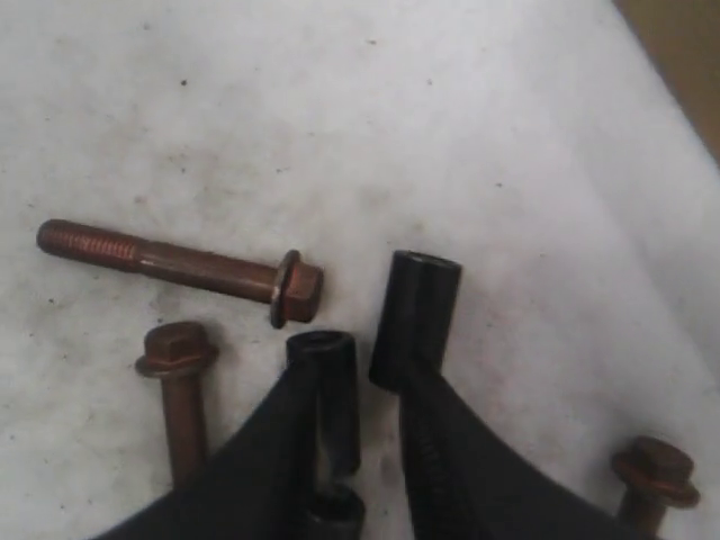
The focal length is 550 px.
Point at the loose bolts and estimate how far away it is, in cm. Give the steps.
Pixel: (181, 264)
Endpoints: (80, 261), (321, 294)
Span in the image = sqrt((321 - 80)^2 + (294 - 261)^2) = 243 px
Actual span: about 6.4 cm
Depth = focal length * actual span / span in the image = 550 * 6.4 / 243 = 14.5 cm
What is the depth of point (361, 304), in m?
0.149
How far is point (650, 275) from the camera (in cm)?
14.7
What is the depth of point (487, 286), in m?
0.148
